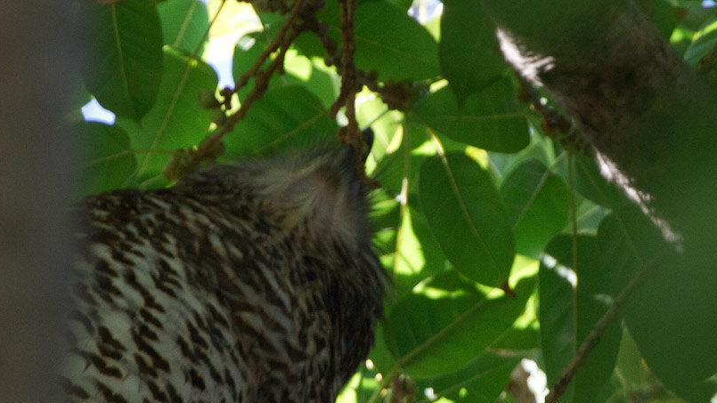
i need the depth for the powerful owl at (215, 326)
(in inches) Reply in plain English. The powerful owl at (215, 326) sits 33.4 inches from the camera.
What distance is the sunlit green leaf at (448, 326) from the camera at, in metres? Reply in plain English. The depth of the sunlit green leaf at (448, 326) is 0.966 metres.
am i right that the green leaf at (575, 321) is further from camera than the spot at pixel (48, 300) yes
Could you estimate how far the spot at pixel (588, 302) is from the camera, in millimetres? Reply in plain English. The range from the camera to the spot at pixel (588, 302) is 924 millimetres.
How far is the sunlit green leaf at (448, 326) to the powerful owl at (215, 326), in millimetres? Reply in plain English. From the sunlit green leaf at (448, 326) to the powerful owl at (215, 326) it is 184 millimetres.
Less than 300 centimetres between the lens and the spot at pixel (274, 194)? yes
